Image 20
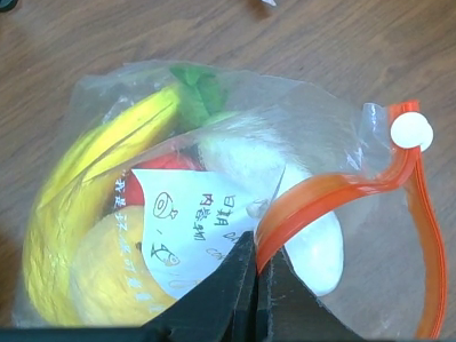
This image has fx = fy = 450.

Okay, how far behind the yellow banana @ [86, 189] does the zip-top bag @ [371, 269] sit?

8.1 centimetres

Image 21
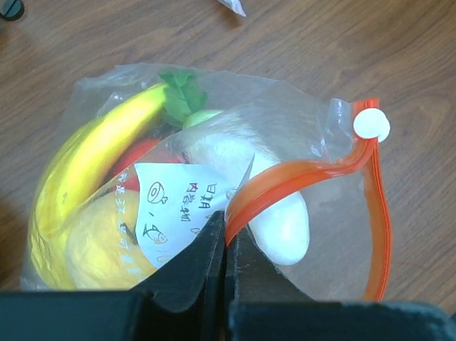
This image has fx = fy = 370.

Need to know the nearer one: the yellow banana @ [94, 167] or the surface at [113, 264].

The surface at [113, 264]

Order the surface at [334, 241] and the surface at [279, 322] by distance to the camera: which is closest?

The surface at [279, 322]

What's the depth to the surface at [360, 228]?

34.4 centimetres

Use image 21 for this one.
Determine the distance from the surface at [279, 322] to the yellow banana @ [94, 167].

24.6 centimetres

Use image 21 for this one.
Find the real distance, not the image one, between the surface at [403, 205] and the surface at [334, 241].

7.8 centimetres

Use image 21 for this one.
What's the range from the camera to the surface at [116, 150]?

26.6 centimetres

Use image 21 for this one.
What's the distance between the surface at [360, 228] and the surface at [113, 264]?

22.9 centimetres

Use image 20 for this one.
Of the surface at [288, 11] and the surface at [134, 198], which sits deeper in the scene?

The surface at [288, 11]

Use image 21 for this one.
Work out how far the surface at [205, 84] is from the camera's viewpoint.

33.0 centimetres

